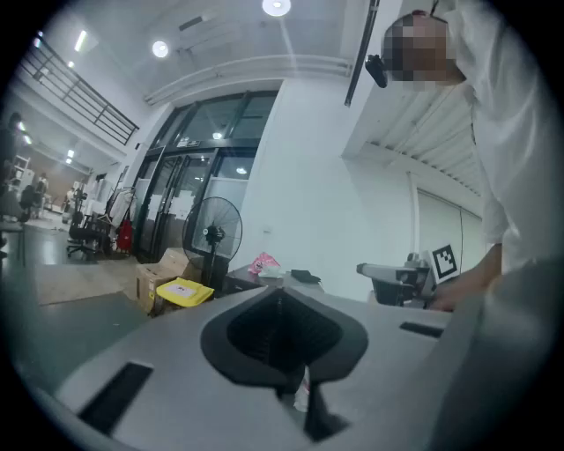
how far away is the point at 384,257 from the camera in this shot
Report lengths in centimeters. The point at 384,257 sits about 141.9 cm away.
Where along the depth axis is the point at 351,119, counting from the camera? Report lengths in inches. 49.1 in.
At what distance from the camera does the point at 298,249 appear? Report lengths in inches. It's about 60.1 in away.
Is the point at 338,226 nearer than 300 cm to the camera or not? yep
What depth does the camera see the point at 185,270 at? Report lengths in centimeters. 135.3 cm from the camera.
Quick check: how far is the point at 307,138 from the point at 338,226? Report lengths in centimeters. My estimate is 136.2 cm.
